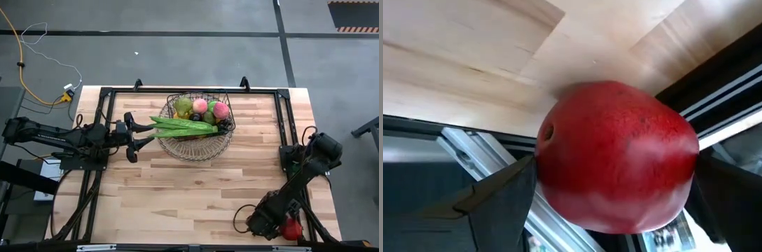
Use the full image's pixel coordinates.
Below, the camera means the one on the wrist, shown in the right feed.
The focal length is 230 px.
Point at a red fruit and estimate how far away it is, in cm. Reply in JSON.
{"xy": [616, 154], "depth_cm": 9.4}
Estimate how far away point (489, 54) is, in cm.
9.2
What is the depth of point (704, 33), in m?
0.11
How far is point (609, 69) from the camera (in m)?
0.12
